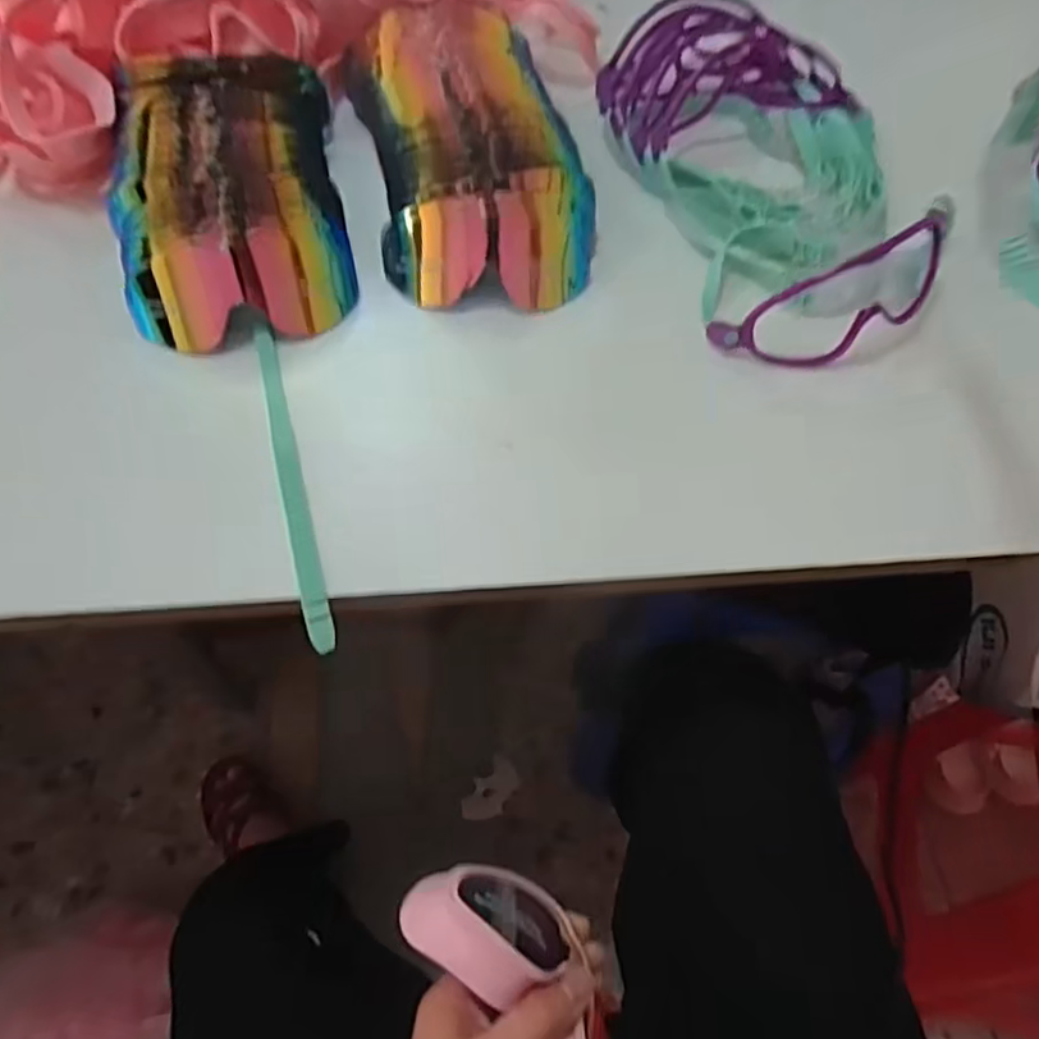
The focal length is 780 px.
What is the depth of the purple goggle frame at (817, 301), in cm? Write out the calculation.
Edges: (710, 346), (953, 214)
Real size ≈ 16.5 cm
Size in pixels = √((953 − 710)² + (346 − 214)²) = 277 px
Depth = focal length × real size / size in pixels = 780 × 16.5 / 277 = 46.5 cm
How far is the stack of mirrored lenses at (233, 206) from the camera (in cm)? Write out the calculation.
Edges: (212, 56), (212, 354)
Real size ≈ 19.0 cm
Size in pixels = 354 − 56 = 298 px
Depth = focal length × real size / size in pixels = 780 × 19.0 / 298 = 49.7 cm
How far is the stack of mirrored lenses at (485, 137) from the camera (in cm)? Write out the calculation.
Edges: (452, 0), (452, 308)
Real size ≈ 21.3 cm
Size in pixels = 308 − 0 = 308 px
Depth = focal length × real size / size in pixels = 780 × 21.3 / 308 = 53.9 cm
